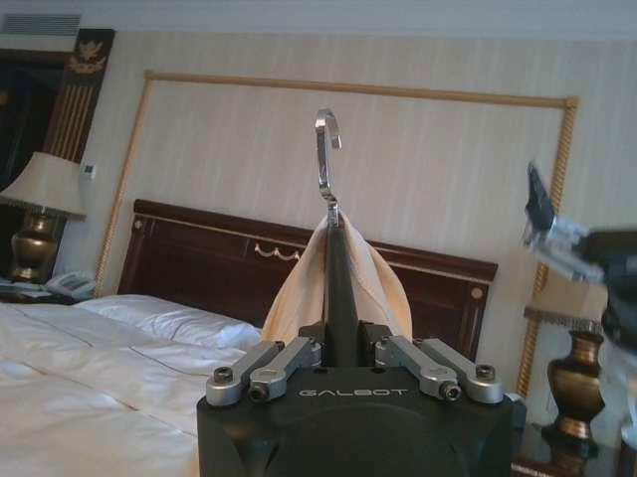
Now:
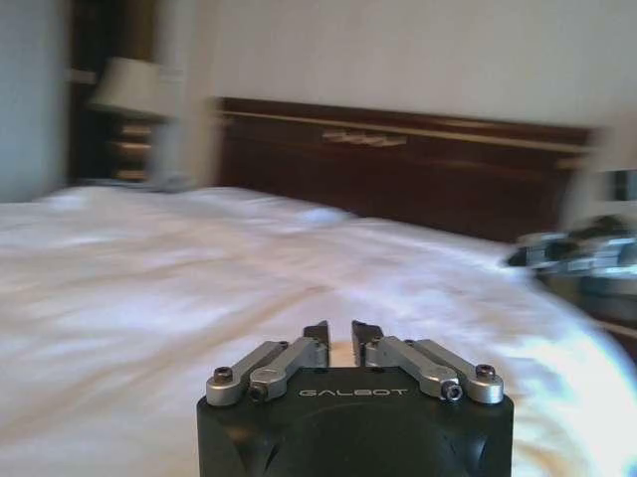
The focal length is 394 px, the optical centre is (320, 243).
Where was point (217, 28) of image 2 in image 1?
[141, 133]
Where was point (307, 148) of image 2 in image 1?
[223, 259]
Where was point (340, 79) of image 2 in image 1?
[262, 196]
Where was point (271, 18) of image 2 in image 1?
[197, 132]
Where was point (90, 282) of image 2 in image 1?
out of view
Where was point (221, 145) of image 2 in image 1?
[131, 248]
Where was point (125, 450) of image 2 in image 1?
out of view
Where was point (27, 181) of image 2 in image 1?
out of view
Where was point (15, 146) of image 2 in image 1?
out of view
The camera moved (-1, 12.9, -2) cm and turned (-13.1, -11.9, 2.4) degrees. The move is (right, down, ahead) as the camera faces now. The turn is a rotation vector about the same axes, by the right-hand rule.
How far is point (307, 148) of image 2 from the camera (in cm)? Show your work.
In image 1: (223, 259)
Lens distortion: small
With the camera's turn undone = (223, 259) rotated by (13.1, 11.9, -2.4) degrees = (305, 171)
Shift in y = 171 - 148 = 23 px
Pixels from centre = 171 - 243 = -72 px
Depth = (focal length * move down - pixels from centre * move ahead) / shift = (394 * 12.9 - (-72) * (-2)) / 23 = (5082.6 - 144) / 23 = 4938.6 / 23 = 214.7 cm
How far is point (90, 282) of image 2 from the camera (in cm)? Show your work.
In image 1: out of view, so can't triangulate
Depth by eye ≈ 71.5 cm
